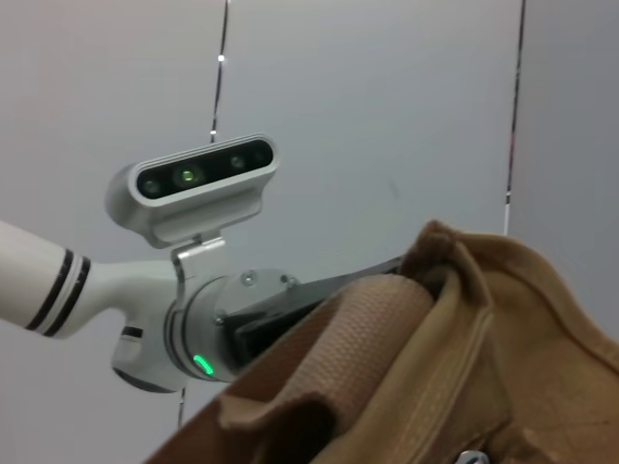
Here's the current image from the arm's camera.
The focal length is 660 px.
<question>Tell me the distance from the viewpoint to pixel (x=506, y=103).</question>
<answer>33.6 inches</answer>
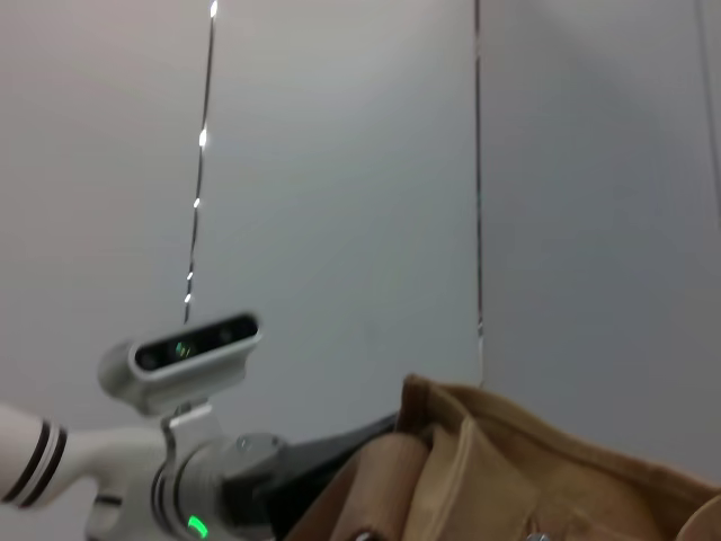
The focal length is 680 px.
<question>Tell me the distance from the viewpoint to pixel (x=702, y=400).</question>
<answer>22.2 inches</answer>
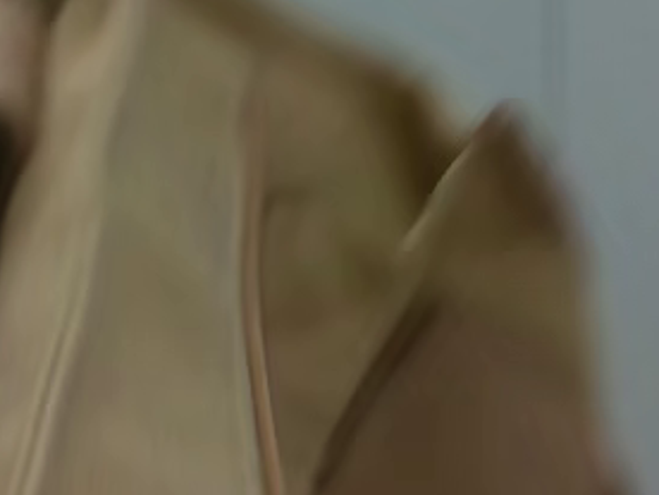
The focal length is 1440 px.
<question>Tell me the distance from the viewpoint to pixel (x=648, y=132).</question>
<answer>23.0 inches</answer>
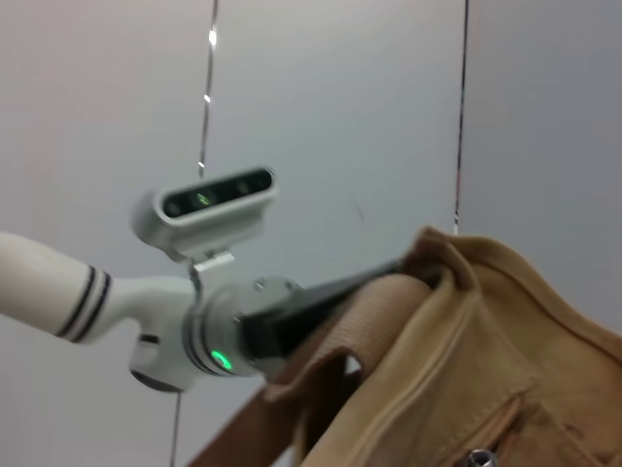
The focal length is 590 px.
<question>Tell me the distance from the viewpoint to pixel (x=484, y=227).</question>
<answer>33.3 inches</answer>
